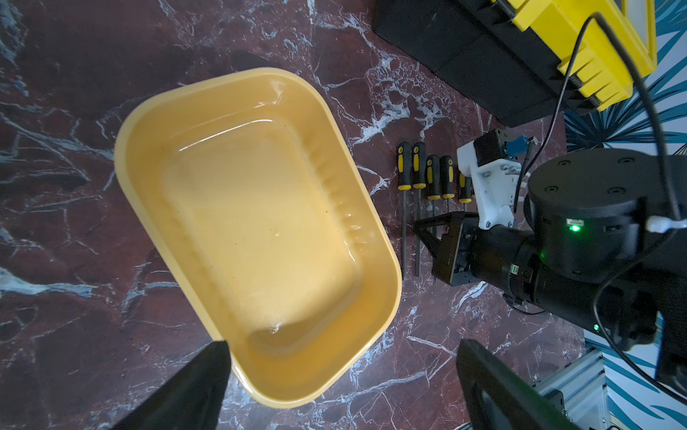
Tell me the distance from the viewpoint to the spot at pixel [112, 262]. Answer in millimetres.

Roughly 196 mm

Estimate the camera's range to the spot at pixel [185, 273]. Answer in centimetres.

Roughly 16.5 cm

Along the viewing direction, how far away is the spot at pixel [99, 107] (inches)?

Roughly 7.9 in

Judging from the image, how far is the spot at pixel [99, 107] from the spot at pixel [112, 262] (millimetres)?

Roughly 121 mm

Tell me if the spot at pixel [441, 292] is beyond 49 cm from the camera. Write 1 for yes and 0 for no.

0

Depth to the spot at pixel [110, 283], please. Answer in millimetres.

Roughly 195 mm

